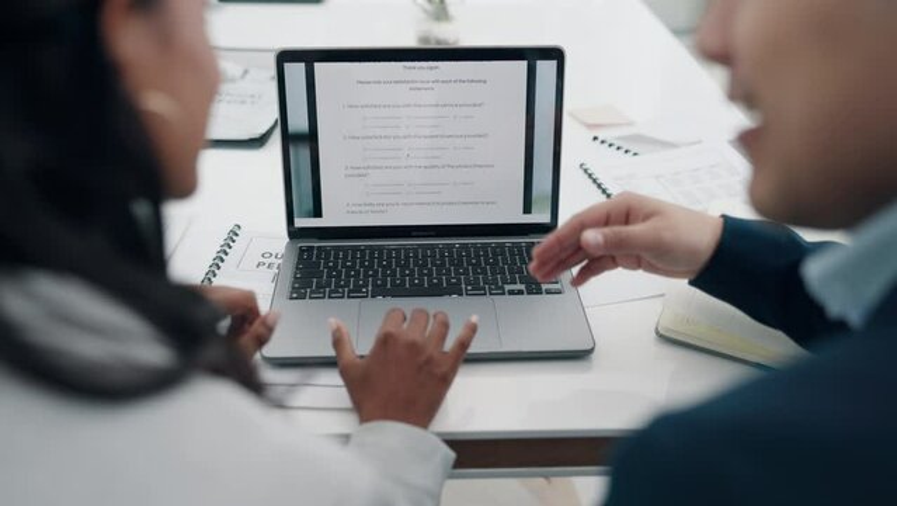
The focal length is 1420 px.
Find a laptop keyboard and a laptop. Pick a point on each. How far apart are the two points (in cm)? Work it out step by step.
Laptop keyboard: pixel (416, 270), depth ≈ 145.8 cm
Laptop: pixel (423, 197), depth ≈ 149.6 cm
Gap across the image ≈ 7.7 cm
Depth gap = 149.6 − 145.8 = 3.8 cm
Straight-line distance = √(gap across the image² + depth gap²) = √(7.7² + 3.8²) = 8.6 cm
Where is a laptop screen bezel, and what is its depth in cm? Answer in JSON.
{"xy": [417, 58], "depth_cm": 145.8}
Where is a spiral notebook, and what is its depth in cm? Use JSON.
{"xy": [667, 170], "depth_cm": 170.7}
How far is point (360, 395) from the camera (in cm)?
129.6
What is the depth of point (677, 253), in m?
1.402
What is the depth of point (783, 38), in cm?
107.5
